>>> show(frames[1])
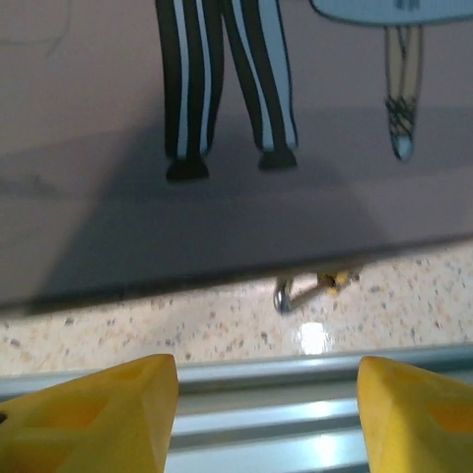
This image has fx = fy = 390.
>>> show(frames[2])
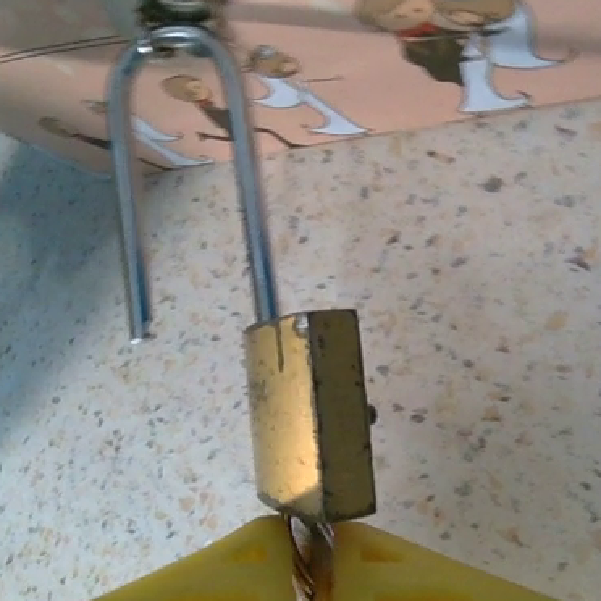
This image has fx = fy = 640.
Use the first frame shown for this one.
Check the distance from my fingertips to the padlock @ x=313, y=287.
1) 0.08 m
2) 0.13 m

1)

